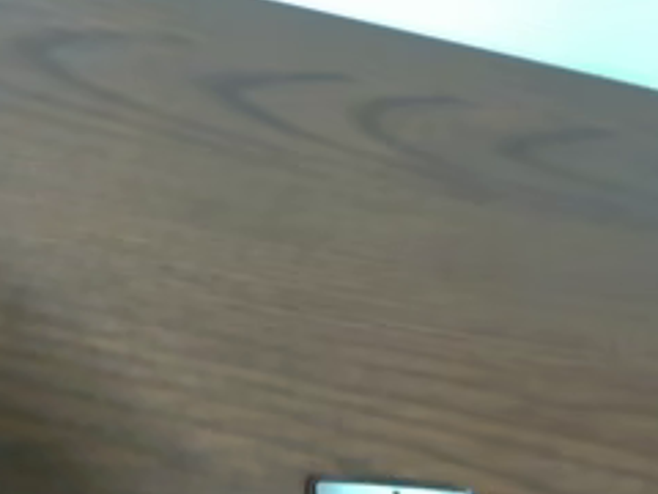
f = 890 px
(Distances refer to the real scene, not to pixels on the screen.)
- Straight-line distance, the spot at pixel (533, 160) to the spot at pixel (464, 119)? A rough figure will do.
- 5 cm
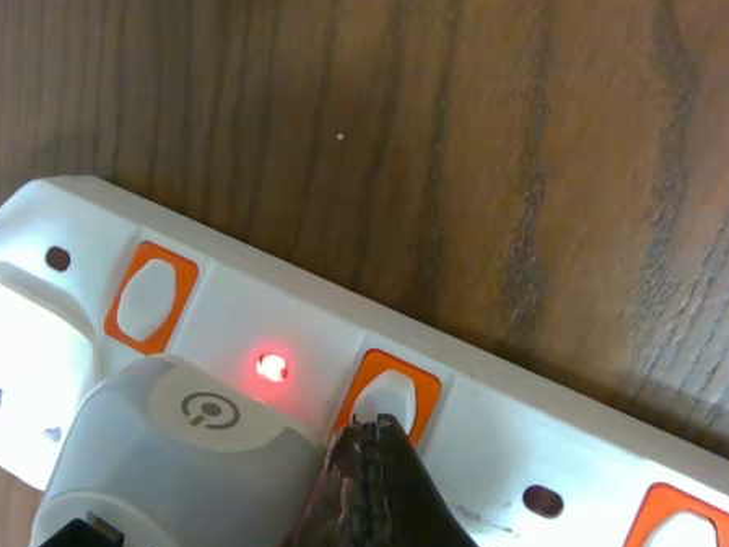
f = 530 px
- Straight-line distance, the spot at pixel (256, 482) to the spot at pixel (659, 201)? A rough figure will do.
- 9 cm
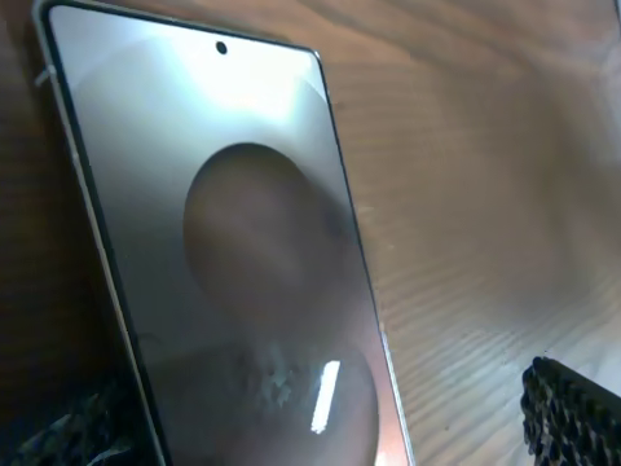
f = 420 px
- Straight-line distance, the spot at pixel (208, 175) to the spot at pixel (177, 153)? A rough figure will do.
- 1 cm
